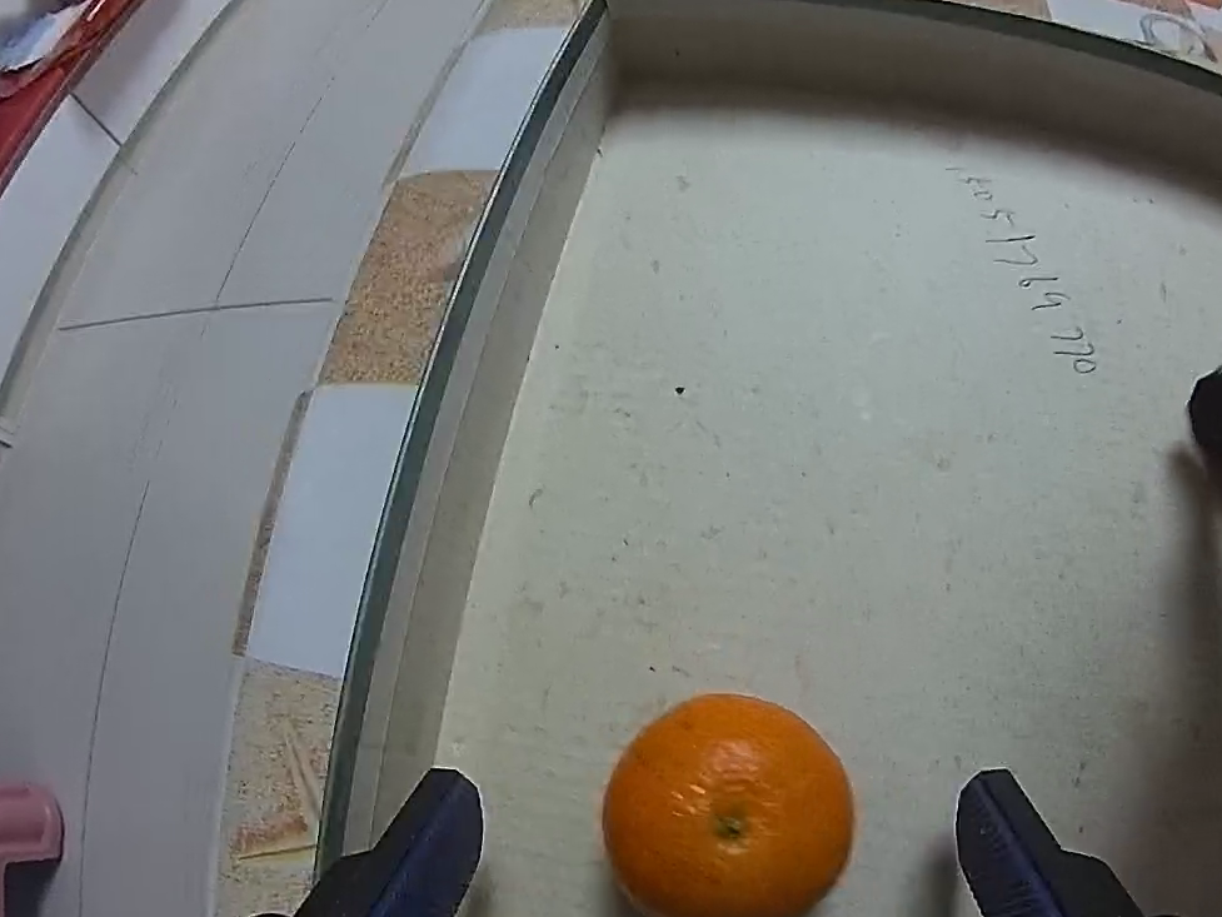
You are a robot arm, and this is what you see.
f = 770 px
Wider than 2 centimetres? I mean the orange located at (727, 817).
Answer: Yes
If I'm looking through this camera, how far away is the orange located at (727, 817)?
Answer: 4.1 inches
